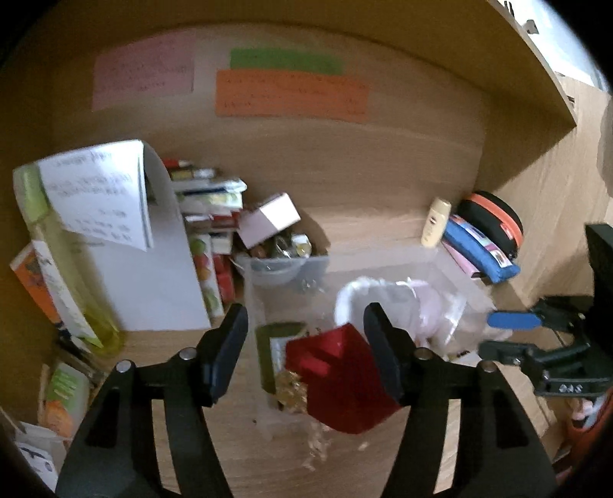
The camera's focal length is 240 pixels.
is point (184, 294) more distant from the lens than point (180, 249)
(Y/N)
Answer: Y
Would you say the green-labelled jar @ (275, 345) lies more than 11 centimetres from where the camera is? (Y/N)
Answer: Y
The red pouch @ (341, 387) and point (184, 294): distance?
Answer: about 18 centimetres
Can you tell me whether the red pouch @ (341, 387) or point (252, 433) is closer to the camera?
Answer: the red pouch @ (341, 387)
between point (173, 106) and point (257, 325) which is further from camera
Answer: point (173, 106)
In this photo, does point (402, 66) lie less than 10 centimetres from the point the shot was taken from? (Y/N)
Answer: N
